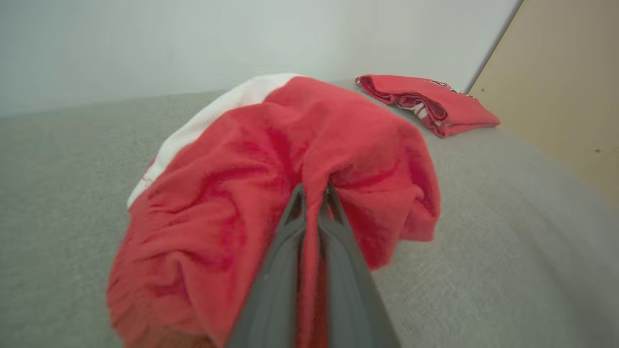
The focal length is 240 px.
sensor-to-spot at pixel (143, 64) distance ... 360 mm
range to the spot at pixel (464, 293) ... 168 mm
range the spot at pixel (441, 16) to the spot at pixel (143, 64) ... 812 mm
